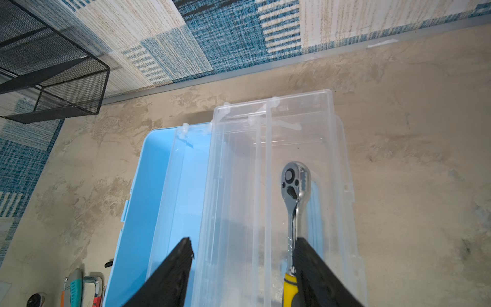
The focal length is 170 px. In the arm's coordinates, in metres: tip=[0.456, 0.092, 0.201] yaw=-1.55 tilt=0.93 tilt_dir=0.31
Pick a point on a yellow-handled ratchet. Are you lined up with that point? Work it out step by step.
Yellow-handled ratchet: at (293, 191)
Going straight down, the gripper lands at: (285, 238)
Offset right in the picture: about 0.028 m
Offset up in the picture: about 0.038 m
Picture right, in the arm's axes = (cos(yaw), sin(yaw)) = (cos(-1.55), sin(-1.55)) = (0.021, -1.000)
Picture up, in the arm's axes = (-sin(yaw), cos(yaw)) = (1.000, 0.021)
Move = offset right * picture right + offset up * picture up = 0.028 * (0.021, -1.000) + 0.038 * (1.000, 0.021) = (0.039, -0.027) m
New position = tip + move = (0.456, 0.092) + (0.039, -0.027) = (0.495, 0.065) m
Distance to move = sqrt(0.039^2 + (-0.027)^2) = 0.047 m
Lined up (within 0.02 m)? 0.047 >= 0.02, so no
